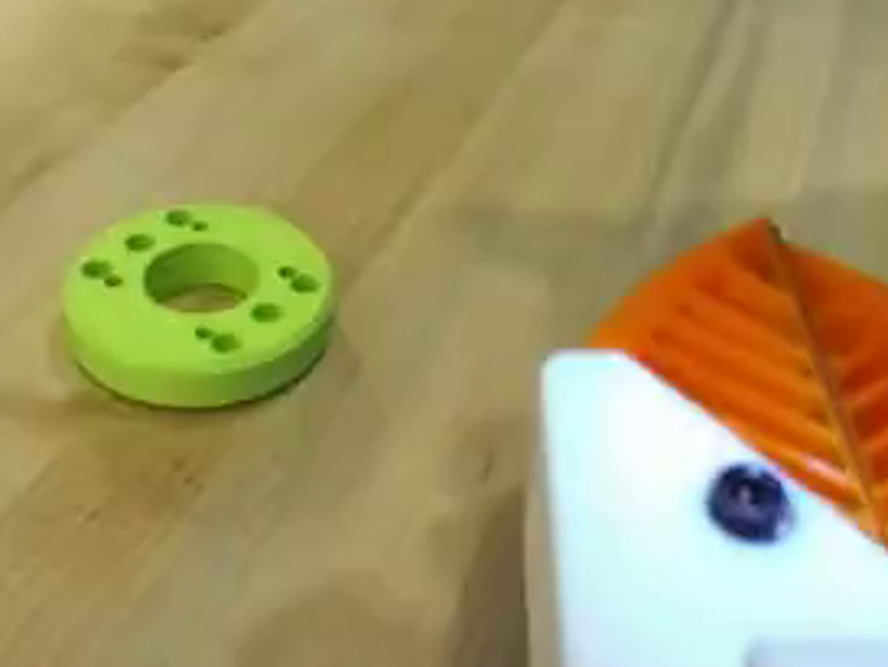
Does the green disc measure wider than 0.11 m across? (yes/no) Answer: no
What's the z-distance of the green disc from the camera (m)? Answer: In this image, the depth of the green disc is roughly 0.417 m.
